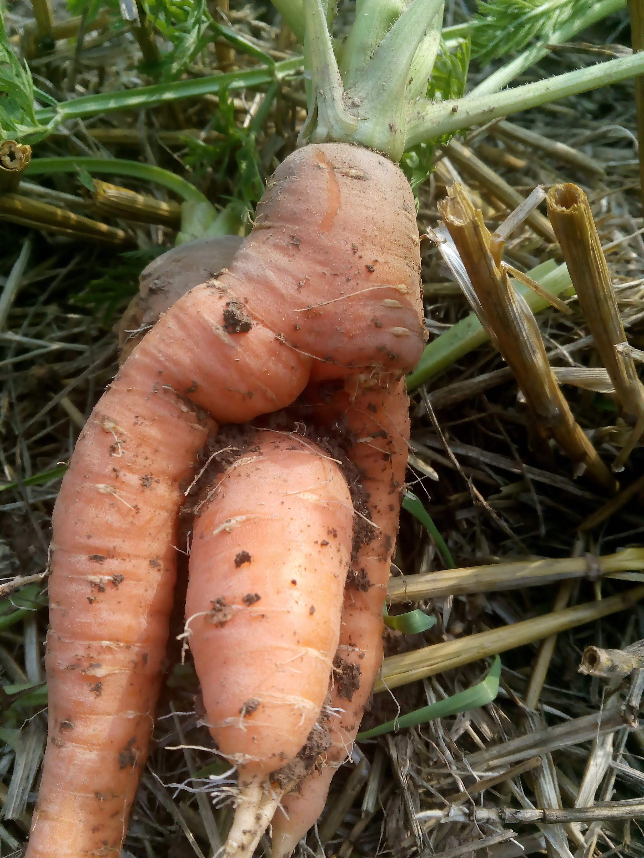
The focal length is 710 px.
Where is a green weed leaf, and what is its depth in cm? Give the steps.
Pixel: (446, 705)
Edge pixels: (357, 740), (498, 681)
Apparent size = √((498 - 357)² + (740 - 681)²) = 153 px
Physical size ≈ 3.9 cm
Distance = focal length × physical size / apparent size = 710 × 3.9 / 153 = 18.1 cm
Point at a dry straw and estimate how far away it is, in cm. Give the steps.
Pixel: (518, 335)
Edge pixels: (448, 189), (605, 490)
Apparent size = √((605 - 448)² + (490 - 189)²) = 339 px
Physical size ≈ 9.1 cm
Distance = focal length × physical size / apparent size = 710 × 9.1 / 339 = 19.1 cm
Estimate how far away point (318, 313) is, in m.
0.180
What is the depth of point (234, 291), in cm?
18.2
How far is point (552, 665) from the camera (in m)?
0.209
